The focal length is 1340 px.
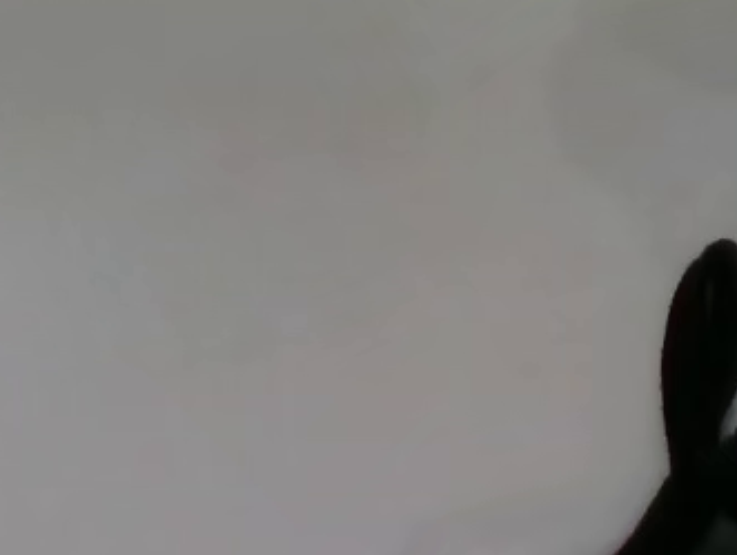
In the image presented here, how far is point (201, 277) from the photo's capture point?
230mm

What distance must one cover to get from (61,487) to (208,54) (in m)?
0.081

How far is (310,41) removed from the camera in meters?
0.243

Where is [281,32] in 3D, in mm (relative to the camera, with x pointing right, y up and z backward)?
(-15, 43, -245)

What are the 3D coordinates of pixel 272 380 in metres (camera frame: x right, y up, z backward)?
(-0.015, -0.017, -0.218)

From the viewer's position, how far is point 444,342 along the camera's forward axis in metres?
0.212

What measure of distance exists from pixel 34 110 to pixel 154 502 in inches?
3.08

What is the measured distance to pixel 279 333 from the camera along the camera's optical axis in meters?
0.222

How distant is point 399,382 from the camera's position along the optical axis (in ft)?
0.693

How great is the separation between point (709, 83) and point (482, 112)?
0.038 metres

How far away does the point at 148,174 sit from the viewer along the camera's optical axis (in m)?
0.239

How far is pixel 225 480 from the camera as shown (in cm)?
21.0

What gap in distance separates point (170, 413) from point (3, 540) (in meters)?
0.032

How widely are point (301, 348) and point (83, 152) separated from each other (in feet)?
0.184

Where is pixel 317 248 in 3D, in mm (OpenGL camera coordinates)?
(-9, 5, -227)

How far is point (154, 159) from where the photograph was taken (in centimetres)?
24.0

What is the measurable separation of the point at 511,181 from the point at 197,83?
0.061m

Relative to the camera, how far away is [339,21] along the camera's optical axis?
0.244 m
